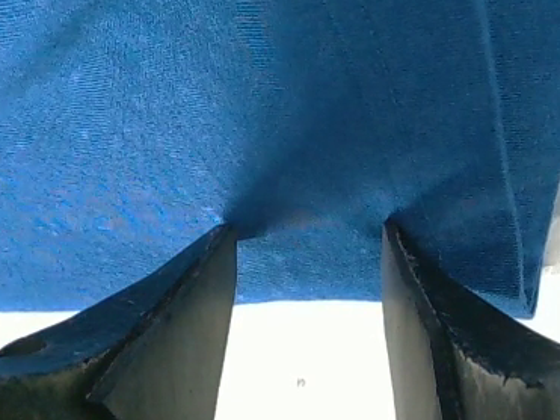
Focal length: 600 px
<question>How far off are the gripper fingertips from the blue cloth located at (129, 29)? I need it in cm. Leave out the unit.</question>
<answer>6.5</answer>
